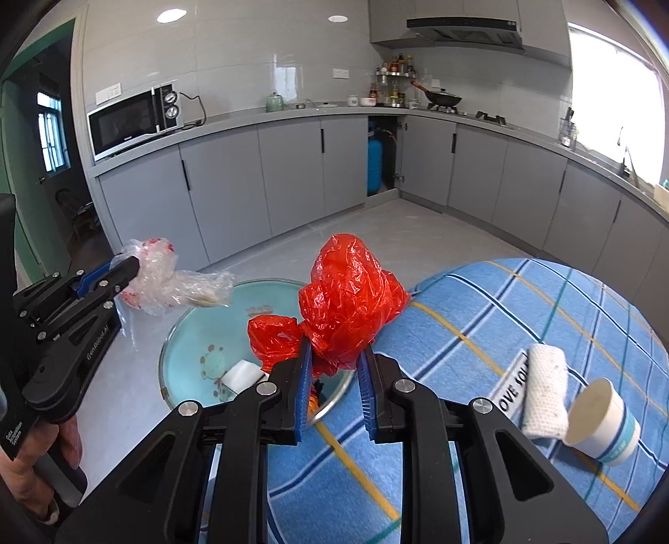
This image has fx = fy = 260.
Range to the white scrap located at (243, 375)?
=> Around 34.8 centimeters.
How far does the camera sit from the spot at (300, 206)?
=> Around 149.0 centimeters.
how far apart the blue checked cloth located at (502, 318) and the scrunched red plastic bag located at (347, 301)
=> Around 23.6 centimeters.
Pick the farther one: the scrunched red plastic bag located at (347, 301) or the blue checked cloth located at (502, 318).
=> The blue checked cloth.
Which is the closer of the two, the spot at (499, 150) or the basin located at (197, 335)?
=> The basin located at (197, 335).
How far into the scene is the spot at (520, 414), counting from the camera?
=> Around 15.8 centimeters.
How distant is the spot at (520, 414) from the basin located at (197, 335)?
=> Around 38.0 centimeters.
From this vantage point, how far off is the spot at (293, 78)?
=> Around 151.7 centimeters.
